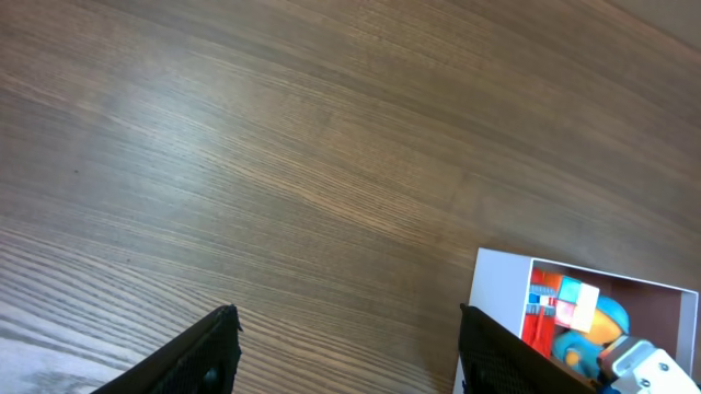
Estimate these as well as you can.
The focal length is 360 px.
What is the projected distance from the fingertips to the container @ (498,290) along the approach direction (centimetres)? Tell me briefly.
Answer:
Looking down the gripper's axis, the fingertips are behind the container @ (498,290) by 19.9cm.
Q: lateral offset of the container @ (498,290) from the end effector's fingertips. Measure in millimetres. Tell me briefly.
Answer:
The side-to-side move that centers the gripper on the container @ (498,290) is 144mm to the right.
